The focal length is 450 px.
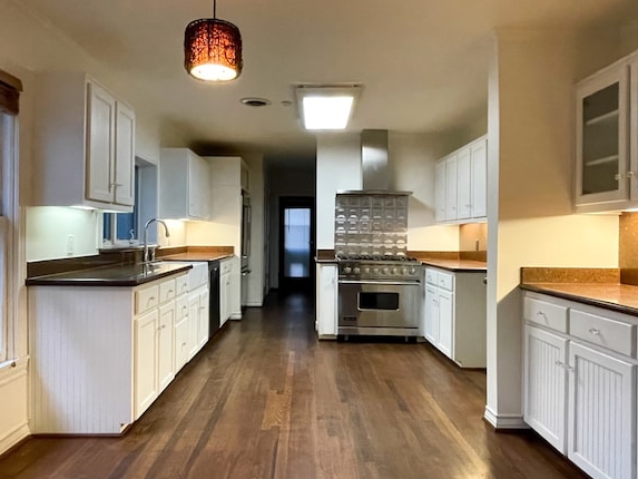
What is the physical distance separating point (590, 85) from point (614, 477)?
2034 mm

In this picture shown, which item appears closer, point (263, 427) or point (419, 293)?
point (263, 427)

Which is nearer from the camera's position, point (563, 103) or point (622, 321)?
point (622, 321)

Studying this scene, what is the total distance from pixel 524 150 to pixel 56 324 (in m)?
2.99

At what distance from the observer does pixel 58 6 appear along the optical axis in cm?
243

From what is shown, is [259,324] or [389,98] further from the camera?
[259,324]

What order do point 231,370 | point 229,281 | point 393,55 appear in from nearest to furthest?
point 393,55 < point 231,370 < point 229,281

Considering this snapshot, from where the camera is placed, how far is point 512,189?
108 inches

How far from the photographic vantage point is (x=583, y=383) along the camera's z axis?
213cm

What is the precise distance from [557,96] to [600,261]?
105 centimetres

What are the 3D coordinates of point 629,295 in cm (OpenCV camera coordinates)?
(153, 28, 221)

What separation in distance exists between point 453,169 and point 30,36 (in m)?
3.94

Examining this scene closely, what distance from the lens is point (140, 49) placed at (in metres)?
3.00

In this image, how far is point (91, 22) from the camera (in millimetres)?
2621

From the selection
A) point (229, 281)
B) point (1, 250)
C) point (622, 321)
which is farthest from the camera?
point (229, 281)

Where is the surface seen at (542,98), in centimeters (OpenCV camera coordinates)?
(138, -87, 275)

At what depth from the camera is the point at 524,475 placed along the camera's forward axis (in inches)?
87.8

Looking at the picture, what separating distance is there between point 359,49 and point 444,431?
2.51 meters

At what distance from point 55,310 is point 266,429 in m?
1.43

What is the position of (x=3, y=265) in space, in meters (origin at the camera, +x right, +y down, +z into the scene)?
(-1.72, 0.14, 2.41)

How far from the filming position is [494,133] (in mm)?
2807

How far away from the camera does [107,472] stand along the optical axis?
2202 millimetres

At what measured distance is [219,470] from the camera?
223cm
